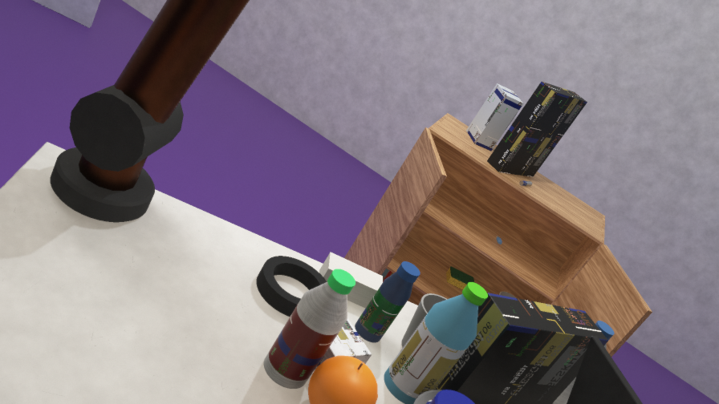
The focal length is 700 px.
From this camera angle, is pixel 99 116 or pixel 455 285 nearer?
pixel 99 116

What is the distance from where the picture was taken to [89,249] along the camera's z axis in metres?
0.87

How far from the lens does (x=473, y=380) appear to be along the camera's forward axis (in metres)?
0.95

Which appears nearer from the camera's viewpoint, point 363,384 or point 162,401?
point 162,401

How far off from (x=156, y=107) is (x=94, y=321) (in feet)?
0.90

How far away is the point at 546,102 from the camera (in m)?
1.92

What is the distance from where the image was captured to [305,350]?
0.82m

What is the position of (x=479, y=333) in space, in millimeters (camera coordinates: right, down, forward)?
(162, 178, 942)

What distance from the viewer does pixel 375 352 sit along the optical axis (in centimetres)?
99.4

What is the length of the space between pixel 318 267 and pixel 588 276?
44.19 inches

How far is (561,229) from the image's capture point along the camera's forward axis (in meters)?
2.25

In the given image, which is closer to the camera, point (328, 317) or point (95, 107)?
point (328, 317)

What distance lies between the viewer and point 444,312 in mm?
889

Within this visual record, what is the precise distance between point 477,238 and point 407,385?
1267 mm

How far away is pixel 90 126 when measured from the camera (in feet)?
2.88

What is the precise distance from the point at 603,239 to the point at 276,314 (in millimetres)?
1317

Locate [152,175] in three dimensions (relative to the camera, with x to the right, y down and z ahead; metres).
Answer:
(-0.842, -0.106, 2.836)
